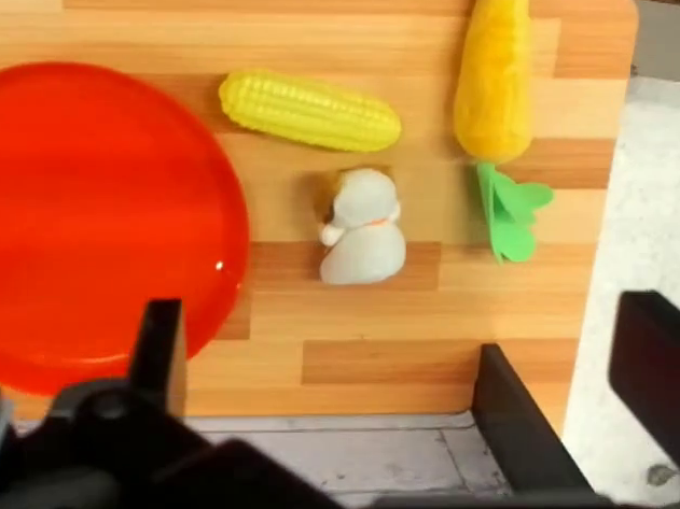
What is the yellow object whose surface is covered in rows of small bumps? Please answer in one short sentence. It is a corn cob that appears to be a toy.
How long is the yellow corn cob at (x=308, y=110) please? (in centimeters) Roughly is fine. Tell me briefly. A ruler laid along the yellow corn cob at (x=308, y=110) would read about 9 cm.
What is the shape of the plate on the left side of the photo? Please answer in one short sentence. The plate is round.
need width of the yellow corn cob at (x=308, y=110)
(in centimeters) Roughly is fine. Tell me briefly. The estimated width of the yellow corn cob at (x=308, y=110) is 3 cm.
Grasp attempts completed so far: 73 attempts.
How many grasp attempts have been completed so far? 73 attempts
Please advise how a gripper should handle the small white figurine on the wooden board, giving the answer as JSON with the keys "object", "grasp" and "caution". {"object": "small white figurine", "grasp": "Close the jaws gently on opposite sides of its body.", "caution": "Use light force to avoid damaging it or knocking it over."}
